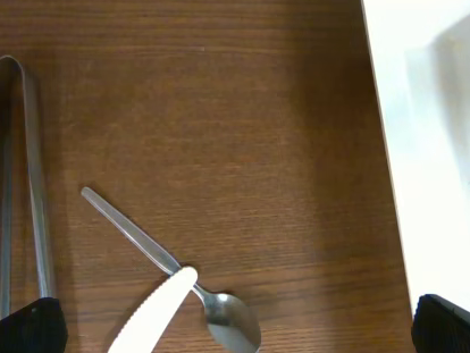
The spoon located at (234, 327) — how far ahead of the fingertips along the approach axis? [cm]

Approx. 8.2 centimeters.

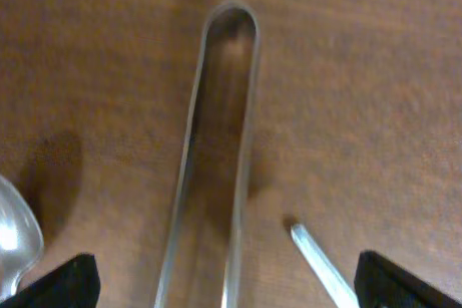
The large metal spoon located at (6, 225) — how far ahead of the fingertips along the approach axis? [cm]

Approx. 2.5 centimeters.

